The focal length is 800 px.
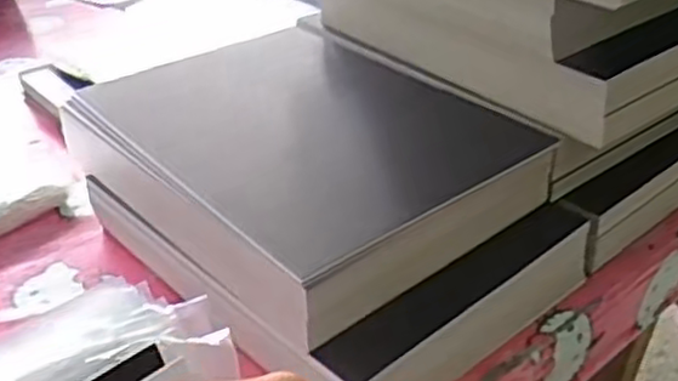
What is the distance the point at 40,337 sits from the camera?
0.380 metres

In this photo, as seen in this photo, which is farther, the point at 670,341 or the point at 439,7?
the point at 670,341

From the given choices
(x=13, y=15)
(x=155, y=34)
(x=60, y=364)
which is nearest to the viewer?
(x=60, y=364)

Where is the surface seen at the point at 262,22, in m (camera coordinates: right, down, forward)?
(-0.112, -0.247, 1.180)

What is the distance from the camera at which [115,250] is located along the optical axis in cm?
77.2

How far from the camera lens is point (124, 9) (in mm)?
1329

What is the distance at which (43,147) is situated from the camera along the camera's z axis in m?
0.960

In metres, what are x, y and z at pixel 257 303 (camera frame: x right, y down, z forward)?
(-0.057, 0.080, 0.568)

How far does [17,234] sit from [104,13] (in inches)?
24.96

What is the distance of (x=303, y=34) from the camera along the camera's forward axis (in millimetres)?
881

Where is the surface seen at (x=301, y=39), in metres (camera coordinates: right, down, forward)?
(-0.041, -0.163, 0.868)

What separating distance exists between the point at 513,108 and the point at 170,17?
2.431 ft

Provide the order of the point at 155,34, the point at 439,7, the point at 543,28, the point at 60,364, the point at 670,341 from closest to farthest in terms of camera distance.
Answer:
the point at 60,364
the point at 543,28
the point at 439,7
the point at 155,34
the point at 670,341

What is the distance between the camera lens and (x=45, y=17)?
4.495ft

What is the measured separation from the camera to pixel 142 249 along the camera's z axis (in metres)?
0.722

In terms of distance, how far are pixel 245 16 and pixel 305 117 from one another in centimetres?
55.2

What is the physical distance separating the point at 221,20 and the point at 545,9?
2.312 feet

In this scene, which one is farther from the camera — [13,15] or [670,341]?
[670,341]

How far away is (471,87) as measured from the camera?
735 millimetres

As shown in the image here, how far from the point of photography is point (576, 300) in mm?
646

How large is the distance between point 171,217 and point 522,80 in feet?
1.017

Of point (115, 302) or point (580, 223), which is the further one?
point (580, 223)

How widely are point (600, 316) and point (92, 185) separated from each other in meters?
0.471
